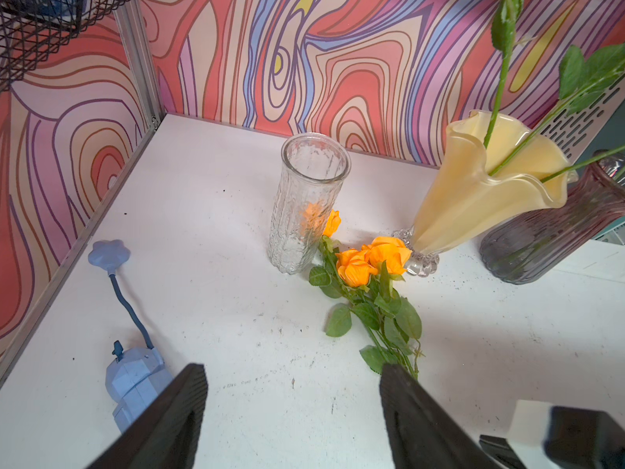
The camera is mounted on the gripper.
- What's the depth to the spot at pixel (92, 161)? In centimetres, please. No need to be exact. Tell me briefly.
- 42 cm.
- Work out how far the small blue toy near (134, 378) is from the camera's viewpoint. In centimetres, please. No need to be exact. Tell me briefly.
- Maybe 25 cm.
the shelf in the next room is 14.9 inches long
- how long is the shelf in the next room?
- 14.9 inches
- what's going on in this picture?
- a gripper is over a white table with a few vases, some orange flowers and a blue object, in front of walls with a colorful swirly pattern.
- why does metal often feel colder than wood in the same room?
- metal conducts heat away from your hand faster than wood does.
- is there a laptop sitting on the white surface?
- no, there isn't
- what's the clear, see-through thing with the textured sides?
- a glass vase
